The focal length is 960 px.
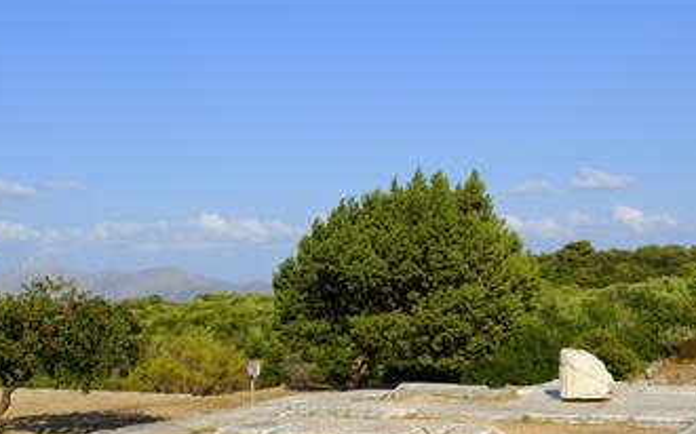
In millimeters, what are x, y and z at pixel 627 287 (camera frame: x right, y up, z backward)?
(9623, -2478, -33071)

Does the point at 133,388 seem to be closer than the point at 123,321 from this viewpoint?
No

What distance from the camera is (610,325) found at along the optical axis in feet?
79.7

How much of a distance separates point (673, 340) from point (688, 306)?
3.91 m

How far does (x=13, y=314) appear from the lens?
39.0 feet

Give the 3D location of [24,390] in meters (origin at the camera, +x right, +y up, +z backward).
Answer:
(-6.72, -3.62, -19.61)

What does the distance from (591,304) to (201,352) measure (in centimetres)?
1179

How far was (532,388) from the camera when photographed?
14.8 metres

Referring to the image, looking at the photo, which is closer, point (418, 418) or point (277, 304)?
point (418, 418)

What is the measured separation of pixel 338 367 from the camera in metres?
18.5

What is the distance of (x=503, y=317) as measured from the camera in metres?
17.9

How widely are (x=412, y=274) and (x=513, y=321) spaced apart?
2.17 meters

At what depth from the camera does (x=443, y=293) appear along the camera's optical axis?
17.5 meters

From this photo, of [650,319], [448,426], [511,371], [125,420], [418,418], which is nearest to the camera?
[448,426]

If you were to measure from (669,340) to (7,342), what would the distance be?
17577mm

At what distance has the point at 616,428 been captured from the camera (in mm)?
10886

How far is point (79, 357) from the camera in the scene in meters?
12.0

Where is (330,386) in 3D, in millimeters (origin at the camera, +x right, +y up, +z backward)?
(-393, -3747, -20838)

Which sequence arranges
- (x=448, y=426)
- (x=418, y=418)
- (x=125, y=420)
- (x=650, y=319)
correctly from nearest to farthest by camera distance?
(x=448, y=426), (x=418, y=418), (x=125, y=420), (x=650, y=319)

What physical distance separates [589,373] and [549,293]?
56.2 feet

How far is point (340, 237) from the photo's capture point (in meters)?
18.4

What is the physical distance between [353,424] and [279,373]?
482 inches

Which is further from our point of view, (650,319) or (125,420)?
(650,319)
